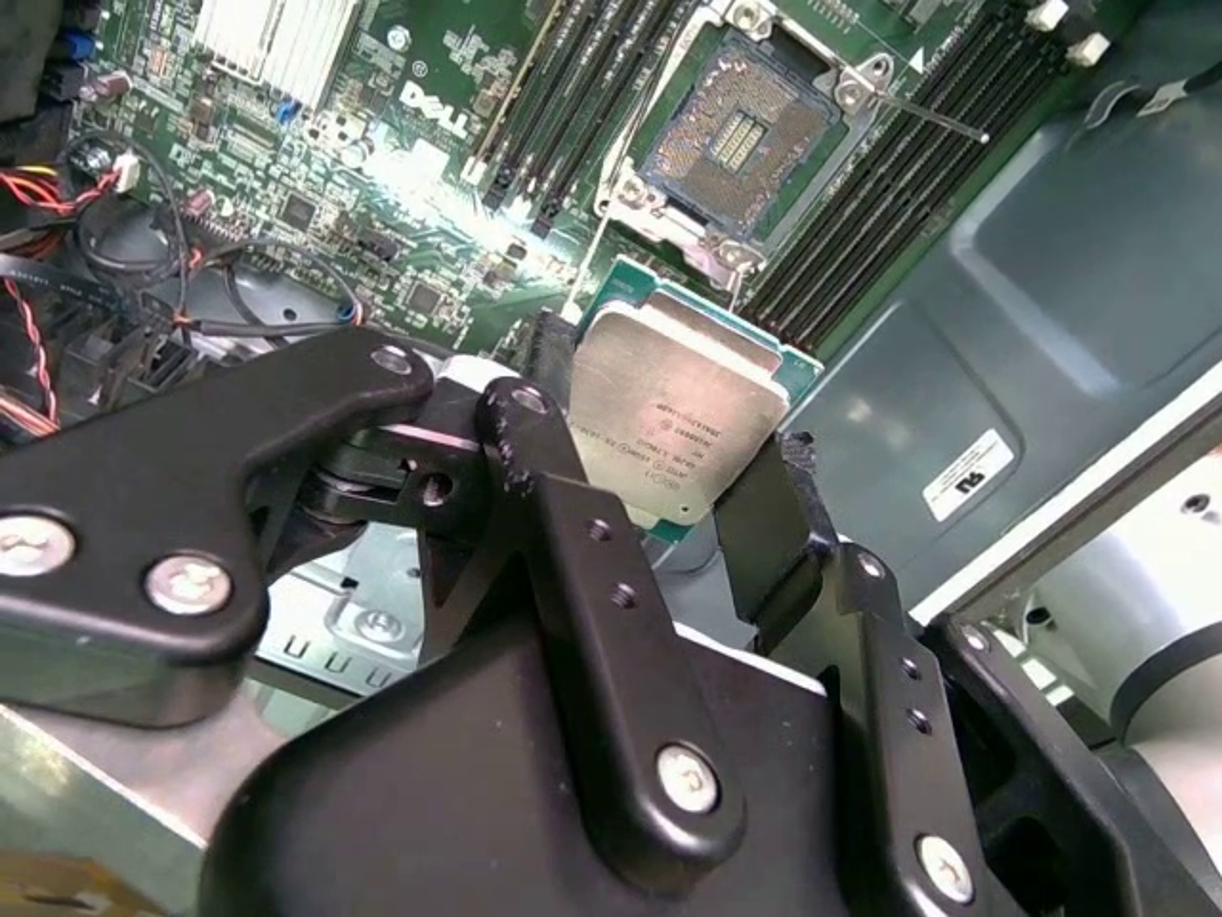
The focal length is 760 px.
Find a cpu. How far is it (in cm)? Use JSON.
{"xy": [671, 425], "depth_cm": 14.7}
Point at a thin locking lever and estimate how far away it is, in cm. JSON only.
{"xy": [934, 119], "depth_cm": 27.4}
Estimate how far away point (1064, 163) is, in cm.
26.3
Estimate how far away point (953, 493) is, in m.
0.23
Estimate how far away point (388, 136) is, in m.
0.28
